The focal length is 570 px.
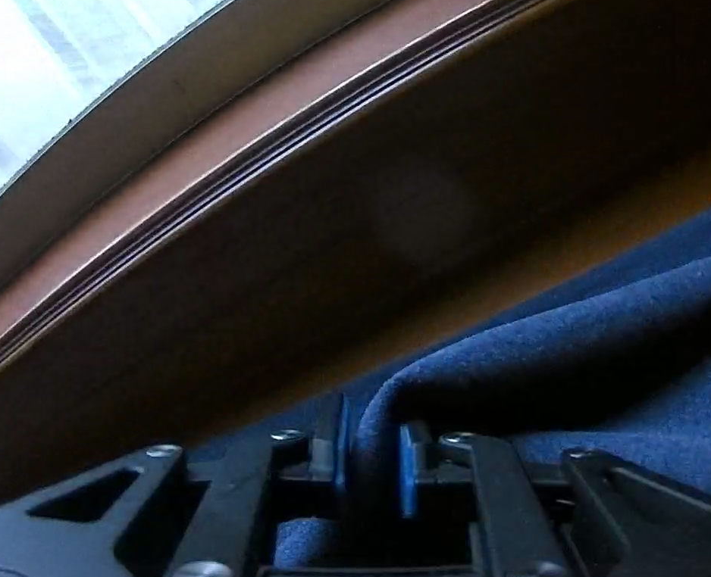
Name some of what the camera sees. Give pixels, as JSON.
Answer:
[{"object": "brown wooden sill", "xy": [281, 77]}]

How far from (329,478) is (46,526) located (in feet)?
0.169

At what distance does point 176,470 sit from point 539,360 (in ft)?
0.281

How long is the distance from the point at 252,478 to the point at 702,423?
0.346 ft

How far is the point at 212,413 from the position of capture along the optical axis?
9.23 inches

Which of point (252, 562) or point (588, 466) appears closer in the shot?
point (252, 562)

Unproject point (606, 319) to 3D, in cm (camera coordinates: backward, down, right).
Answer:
(-12.7, 0.8, 6.1)

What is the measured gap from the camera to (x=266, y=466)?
0.090 m

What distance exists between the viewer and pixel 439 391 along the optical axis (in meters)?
0.130

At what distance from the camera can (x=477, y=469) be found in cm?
9.0

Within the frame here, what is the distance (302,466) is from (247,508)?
0.030 meters

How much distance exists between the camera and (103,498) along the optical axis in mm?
80

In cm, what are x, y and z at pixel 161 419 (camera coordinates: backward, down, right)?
(-23.8, 5.9, -8.7)

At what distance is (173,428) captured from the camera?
24.0 cm

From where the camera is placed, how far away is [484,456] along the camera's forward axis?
0.314 ft

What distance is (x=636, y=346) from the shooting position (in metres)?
0.128
